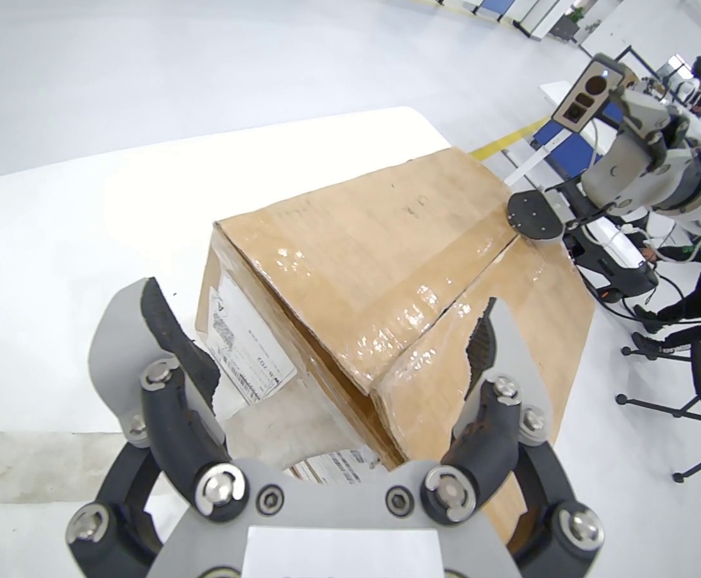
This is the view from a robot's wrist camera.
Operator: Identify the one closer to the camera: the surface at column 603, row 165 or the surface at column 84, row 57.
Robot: surface at column 603, row 165
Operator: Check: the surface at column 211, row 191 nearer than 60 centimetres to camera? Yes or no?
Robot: yes
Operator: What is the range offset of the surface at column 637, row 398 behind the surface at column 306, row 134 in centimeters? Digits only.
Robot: 148.3
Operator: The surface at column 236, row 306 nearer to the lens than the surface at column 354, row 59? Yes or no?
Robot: yes
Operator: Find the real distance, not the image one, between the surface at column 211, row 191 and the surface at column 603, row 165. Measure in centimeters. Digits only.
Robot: 40.3
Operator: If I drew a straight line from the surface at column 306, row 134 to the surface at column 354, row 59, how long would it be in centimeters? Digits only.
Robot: 222.1
